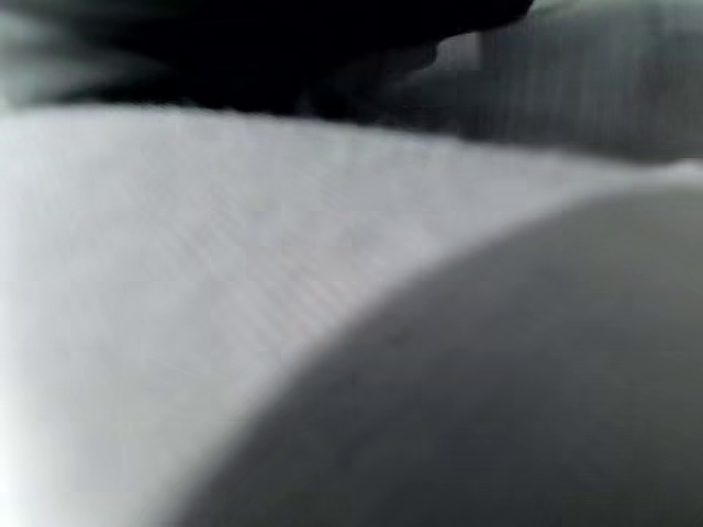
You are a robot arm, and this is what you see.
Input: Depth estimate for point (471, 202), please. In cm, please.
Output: 6.1 centimeters
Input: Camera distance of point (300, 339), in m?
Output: 0.090 meters
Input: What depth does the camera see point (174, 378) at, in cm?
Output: 8.2 centimeters
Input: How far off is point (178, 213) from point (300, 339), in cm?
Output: 4.2 centimeters
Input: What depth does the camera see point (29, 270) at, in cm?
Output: 10.0 centimeters
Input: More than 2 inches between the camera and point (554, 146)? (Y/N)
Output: Y
